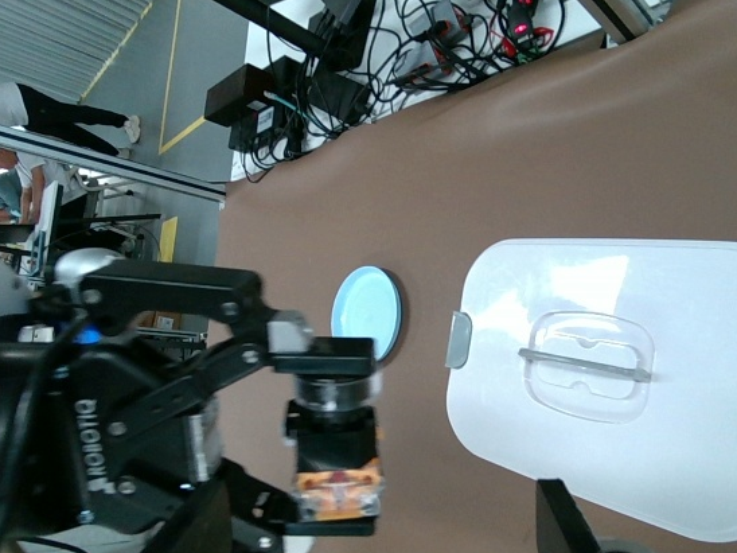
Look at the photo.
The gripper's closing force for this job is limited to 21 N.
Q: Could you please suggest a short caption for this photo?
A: Robot gripper over a brown-covered work table
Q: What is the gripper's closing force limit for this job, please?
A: 21 N
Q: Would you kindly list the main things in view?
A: Robot gripper, light blue disc, white lid, tangled cables, black boxes, people
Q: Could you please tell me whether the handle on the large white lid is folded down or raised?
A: The handle appears to be folded down into its recess.
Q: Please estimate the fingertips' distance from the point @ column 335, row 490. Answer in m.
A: 0.106m
